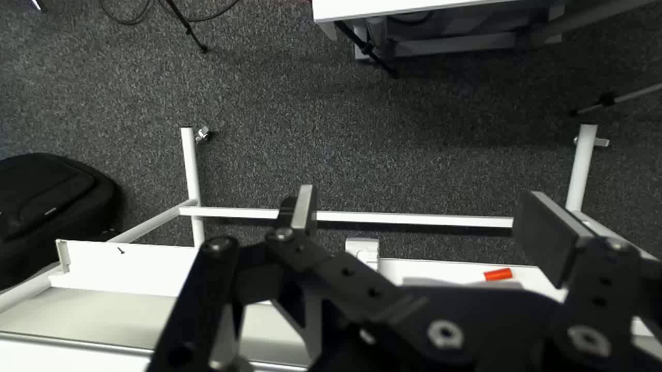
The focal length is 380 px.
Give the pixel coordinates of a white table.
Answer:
(414, 5)

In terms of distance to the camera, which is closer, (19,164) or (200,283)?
(200,283)

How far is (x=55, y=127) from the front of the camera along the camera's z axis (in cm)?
141.5

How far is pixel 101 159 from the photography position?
1415mm

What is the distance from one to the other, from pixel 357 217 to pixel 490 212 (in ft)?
1.514

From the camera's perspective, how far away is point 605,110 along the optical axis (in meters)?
1.127

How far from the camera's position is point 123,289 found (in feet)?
2.397

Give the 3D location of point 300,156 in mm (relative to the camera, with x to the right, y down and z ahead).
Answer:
(-107, -106, 1303)

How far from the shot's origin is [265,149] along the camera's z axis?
131.5 centimetres

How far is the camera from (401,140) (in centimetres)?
122.5

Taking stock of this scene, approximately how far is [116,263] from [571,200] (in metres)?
1.175

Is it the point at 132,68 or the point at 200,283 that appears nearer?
the point at 200,283

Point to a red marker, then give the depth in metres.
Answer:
(497, 275), 0.596 metres

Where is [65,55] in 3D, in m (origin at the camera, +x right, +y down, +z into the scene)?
(-0.936, -0.468, 1.332)

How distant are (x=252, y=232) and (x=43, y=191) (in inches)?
27.26

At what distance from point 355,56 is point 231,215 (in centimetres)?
63.0

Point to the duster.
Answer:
(364, 250)

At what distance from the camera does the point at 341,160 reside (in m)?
1.280

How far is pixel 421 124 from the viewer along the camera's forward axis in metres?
1.202
